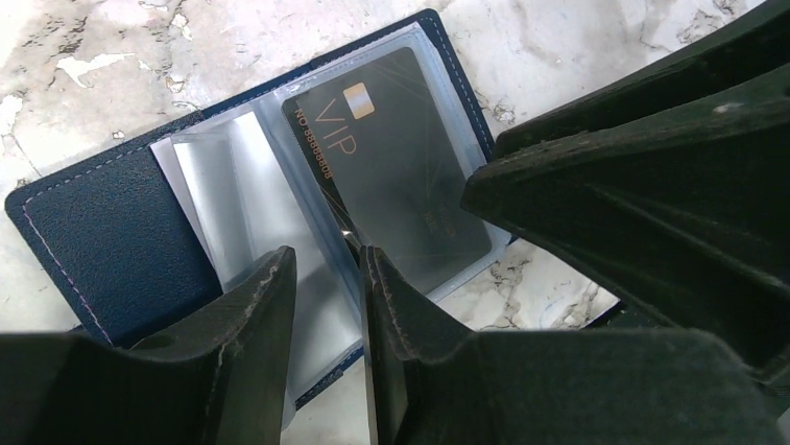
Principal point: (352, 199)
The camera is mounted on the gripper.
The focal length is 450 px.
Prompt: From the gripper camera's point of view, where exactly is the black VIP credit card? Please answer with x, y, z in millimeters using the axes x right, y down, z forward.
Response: 5, -28, 159

